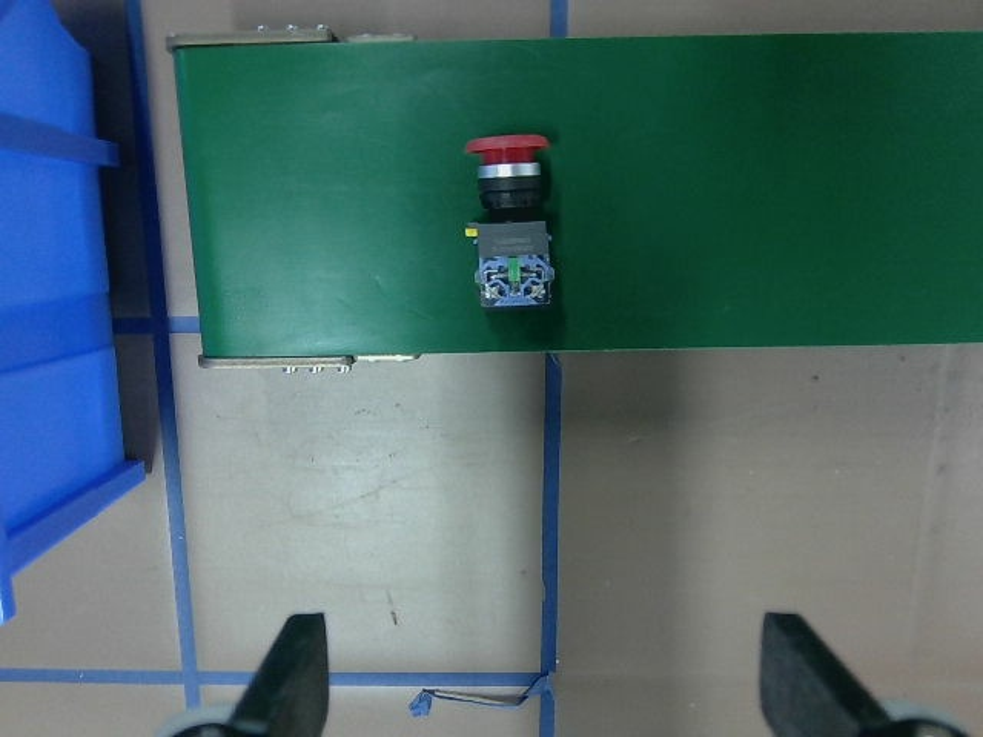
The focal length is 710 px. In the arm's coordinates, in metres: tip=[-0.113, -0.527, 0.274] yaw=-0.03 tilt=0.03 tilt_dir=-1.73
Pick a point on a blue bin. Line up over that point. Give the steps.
Blue bin: pixel (66, 469)
Where the gripper would land: (520, 399)
Offset right in the image ≈ -0.246 m
Offset up in the image ≈ -0.021 m
Image right, in the arm's axes = (cos(yaw), sin(yaw)) = (cos(-0.03), sin(-0.03)) = (1.000, -0.030)
Image up, in the arm's axes = (-sin(yaw), cos(yaw)) = (0.030, 1.000)
Move = offset right × image right + offset up × image up = -0.246 × (1.000, -0.030) + (-0.021) × (0.030, 1.000) = (-0.247, -0.014) m
New position = tip + move = (-0.113, -0.527) + (-0.247, -0.014) = (-0.360, -0.541) m
Distance to move = √((-0.247)² + (-0.014)²) = 0.247 m
Lined up before the move (within 0.02 m)? 0.247 ≥ 0.02, so no
